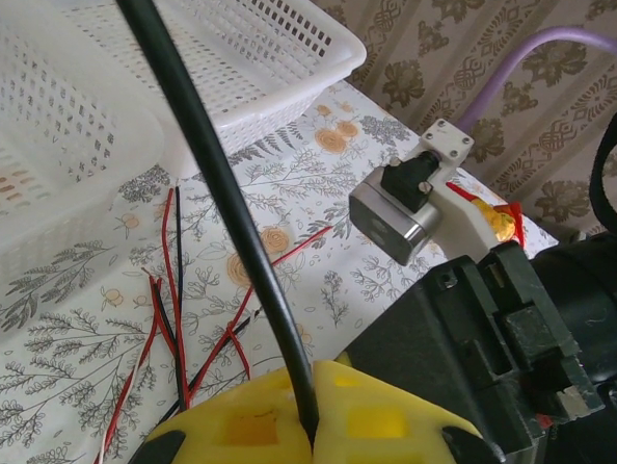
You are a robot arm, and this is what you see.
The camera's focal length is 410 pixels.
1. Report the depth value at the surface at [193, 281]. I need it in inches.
Around 13 inches
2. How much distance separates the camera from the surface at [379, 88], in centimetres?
Around 63 centimetres
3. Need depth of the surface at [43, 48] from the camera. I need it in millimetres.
Around 280 millimetres
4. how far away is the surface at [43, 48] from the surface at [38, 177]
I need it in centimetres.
Around 10 centimetres
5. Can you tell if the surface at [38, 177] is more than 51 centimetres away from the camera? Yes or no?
No
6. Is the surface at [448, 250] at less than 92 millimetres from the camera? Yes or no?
No
